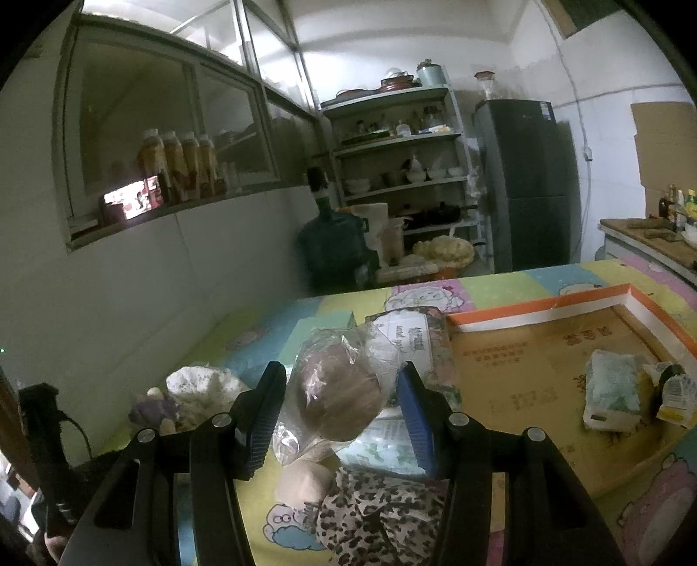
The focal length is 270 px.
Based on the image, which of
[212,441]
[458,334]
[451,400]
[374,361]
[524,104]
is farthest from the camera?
[524,104]

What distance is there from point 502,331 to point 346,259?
2.682 ft

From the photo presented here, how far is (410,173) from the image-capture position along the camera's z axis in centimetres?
177.1

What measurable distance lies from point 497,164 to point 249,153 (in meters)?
1.610

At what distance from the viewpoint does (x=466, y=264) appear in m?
1.172

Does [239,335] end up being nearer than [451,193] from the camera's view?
Yes

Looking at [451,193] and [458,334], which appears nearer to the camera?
[458,334]

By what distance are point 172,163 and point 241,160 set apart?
1.689 ft

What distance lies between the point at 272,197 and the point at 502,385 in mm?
916

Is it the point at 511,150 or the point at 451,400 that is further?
the point at 511,150

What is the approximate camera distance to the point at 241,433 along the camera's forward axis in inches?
2.80

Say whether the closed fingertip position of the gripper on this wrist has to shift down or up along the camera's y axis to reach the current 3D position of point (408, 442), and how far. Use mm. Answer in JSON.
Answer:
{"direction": "down", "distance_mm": 46}

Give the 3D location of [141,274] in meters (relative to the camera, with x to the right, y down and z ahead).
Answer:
(-0.348, -0.040, 0.368)

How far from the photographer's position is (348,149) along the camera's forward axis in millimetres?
1769

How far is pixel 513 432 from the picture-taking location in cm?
15.7

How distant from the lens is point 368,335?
0.131 meters

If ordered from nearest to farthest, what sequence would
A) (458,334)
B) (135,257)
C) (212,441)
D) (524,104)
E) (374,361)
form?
(212,441) < (374,361) < (458,334) < (135,257) < (524,104)

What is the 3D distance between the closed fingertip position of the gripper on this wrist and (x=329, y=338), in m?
0.018

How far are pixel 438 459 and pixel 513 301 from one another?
0.345 meters

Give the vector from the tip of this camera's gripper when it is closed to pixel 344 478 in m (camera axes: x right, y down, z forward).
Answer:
(0.000, 0.078, 0.014)

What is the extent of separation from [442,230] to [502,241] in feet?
1.631

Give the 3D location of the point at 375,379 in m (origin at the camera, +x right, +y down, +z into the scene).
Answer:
(0.014, 0.036, 0.115)

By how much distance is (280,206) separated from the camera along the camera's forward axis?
0.960m

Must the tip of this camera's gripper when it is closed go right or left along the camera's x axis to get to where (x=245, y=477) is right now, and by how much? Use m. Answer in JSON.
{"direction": "left", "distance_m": 0.031}

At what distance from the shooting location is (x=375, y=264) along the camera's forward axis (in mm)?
1231

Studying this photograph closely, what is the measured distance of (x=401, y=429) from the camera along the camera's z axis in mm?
144

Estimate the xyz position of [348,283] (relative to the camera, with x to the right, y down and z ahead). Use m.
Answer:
(0.021, -0.055, 1.064)
